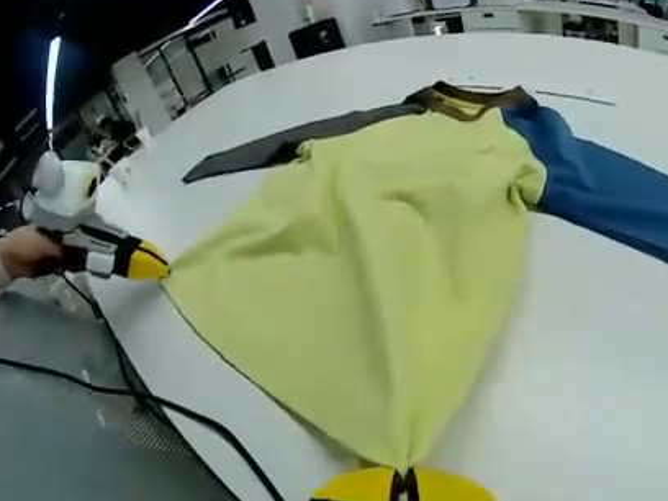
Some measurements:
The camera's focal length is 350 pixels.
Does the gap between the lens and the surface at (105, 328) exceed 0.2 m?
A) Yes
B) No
A)
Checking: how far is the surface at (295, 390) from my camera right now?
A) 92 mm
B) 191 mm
B)
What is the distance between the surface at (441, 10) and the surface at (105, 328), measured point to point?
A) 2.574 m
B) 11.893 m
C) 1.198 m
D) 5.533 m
A)
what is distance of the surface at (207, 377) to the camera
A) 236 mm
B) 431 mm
A)
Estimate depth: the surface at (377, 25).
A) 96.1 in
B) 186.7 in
A)
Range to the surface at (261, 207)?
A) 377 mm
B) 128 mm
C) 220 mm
A)
